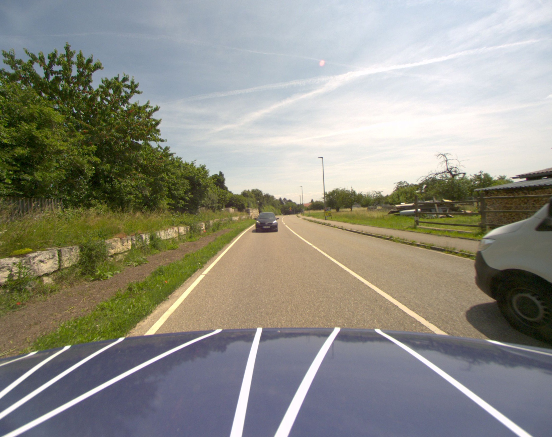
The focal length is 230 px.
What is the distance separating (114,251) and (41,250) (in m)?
1.86

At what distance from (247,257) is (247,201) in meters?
46.4

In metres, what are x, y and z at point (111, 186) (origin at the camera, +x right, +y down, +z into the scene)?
(-7.53, -1.45, 9.96)

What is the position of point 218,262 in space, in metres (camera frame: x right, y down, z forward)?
(-1.95, 1.47, 7.60)

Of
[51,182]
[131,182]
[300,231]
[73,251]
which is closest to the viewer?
[73,251]

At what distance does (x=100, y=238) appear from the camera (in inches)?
252

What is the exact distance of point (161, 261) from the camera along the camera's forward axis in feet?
27.3

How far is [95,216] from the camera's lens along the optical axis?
762 centimetres

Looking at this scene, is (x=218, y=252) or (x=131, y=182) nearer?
(x=218, y=252)

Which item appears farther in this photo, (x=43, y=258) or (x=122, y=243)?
(x=122, y=243)

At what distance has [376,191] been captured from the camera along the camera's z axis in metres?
78.0

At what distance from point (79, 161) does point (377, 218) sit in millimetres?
22886

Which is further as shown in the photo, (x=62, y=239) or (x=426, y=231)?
(x=426, y=231)

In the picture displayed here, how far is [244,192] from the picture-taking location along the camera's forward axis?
58386 mm

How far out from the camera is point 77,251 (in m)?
5.70

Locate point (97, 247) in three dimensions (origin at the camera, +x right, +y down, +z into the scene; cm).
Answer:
(-513, 83, 628)

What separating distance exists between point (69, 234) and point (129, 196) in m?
5.24

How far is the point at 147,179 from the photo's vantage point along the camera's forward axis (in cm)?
1379

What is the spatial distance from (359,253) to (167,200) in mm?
12602

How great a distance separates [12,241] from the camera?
4.71m

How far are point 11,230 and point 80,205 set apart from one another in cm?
362

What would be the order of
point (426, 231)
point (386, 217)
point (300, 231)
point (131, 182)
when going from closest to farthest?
1. point (131, 182)
2. point (426, 231)
3. point (300, 231)
4. point (386, 217)

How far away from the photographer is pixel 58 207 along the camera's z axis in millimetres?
7623
